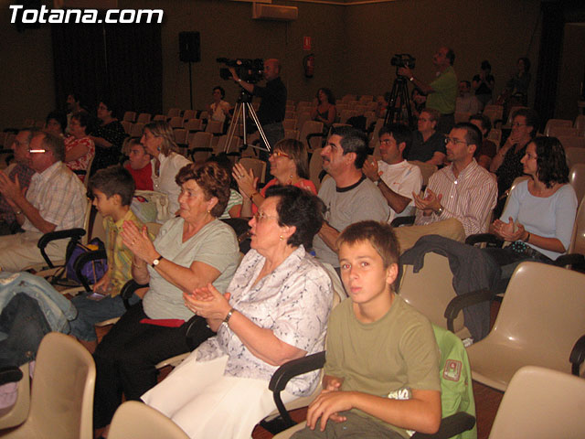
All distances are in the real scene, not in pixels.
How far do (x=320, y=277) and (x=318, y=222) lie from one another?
1.01 feet

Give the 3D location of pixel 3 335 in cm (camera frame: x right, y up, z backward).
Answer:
(-117, -47, -209)

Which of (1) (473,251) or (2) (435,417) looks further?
(1) (473,251)

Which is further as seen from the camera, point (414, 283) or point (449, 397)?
point (414, 283)

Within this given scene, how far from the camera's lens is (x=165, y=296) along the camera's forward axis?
8.04ft

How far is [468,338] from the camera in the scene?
2750 mm

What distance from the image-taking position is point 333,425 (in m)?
1.68

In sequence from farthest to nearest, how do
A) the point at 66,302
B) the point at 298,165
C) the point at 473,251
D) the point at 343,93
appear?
the point at 343,93, the point at 298,165, the point at 473,251, the point at 66,302

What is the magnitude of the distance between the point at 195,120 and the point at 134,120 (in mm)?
2920

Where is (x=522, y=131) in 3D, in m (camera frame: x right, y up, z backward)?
(2.04, 0.78, -4.56)

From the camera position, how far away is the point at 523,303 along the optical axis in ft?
7.77

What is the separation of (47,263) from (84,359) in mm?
2133

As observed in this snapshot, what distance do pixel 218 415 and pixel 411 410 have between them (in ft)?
2.32

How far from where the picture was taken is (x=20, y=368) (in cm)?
212

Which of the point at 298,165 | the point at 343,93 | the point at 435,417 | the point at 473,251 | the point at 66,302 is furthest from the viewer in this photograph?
the point at 343,93

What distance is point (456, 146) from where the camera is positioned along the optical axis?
11.5 feet

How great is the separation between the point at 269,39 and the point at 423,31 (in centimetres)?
433

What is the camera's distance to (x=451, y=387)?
1.60 m

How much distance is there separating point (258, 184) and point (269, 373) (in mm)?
2589

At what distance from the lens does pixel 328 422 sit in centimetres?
171

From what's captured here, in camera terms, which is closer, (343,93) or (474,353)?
(474,353)

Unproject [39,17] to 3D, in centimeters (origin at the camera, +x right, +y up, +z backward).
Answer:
(-556, 444, -1134)

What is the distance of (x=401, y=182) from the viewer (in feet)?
12.4
